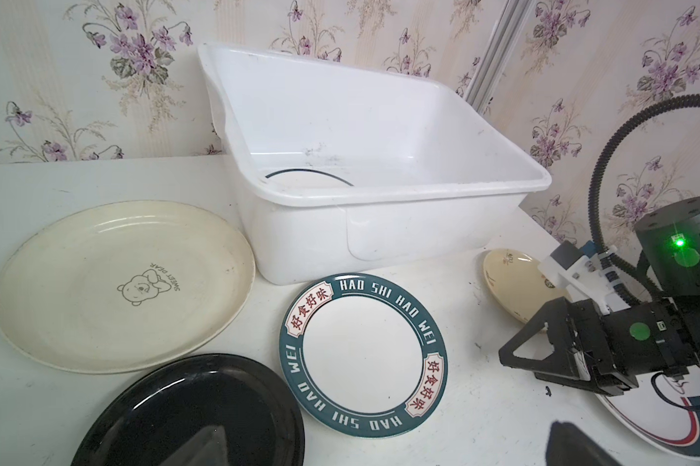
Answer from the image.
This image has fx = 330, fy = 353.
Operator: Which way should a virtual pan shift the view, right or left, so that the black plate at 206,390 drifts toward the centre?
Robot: left
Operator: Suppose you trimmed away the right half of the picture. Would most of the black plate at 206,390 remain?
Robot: yes
